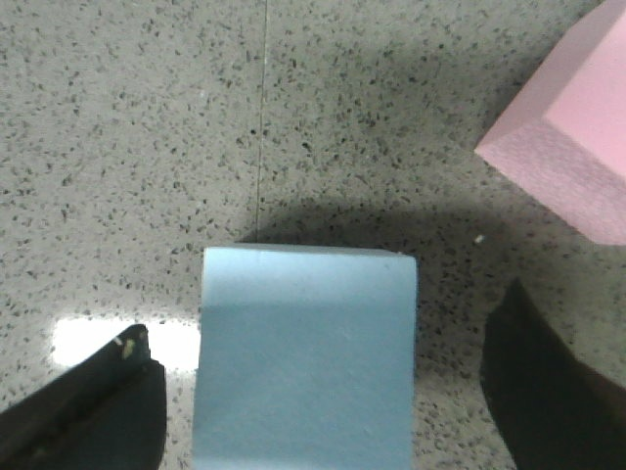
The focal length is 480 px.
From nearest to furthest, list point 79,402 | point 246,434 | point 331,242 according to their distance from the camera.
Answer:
point 79,402 < point 246,434 < point 331,242

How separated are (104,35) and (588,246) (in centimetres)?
20.8

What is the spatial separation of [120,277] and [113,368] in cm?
10.4

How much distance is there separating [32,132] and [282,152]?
9.8cm

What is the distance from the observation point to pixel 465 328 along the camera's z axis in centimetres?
18.9

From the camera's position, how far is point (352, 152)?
19.1 cm

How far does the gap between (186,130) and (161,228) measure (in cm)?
4.0

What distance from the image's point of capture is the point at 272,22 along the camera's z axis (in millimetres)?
193

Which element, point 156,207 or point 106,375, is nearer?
point 106,375

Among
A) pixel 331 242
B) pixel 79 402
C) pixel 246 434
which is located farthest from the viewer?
pixel 331 242

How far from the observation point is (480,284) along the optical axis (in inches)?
7.46

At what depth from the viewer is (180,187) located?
19.1cm

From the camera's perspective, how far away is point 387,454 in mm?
131

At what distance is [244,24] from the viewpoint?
0.193 meters

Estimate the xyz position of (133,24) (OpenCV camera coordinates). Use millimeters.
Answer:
(-70, -79, 193)

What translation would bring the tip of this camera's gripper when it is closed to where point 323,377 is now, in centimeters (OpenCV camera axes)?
(0.1, 1.0, 1.5)

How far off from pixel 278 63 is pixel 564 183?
0.114 metres

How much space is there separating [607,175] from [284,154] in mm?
110

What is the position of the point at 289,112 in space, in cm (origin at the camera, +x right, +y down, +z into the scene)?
(-0.8, -4.4, 19.2)

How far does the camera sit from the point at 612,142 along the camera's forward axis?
0.433 feet

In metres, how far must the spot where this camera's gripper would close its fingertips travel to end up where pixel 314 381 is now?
0.019

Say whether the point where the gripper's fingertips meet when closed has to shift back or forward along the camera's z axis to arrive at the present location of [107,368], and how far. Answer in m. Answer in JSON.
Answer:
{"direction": "back", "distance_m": 0.025}

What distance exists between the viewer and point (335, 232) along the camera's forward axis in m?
0.190

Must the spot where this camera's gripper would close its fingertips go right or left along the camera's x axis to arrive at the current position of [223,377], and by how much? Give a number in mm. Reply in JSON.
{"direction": "left", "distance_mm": 26}

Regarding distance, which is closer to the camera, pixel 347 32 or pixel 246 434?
pixel 246 434

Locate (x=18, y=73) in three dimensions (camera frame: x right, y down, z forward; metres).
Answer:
(-0.115, -0.059, 0.192)

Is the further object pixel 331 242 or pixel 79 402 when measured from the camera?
pixel 331 242
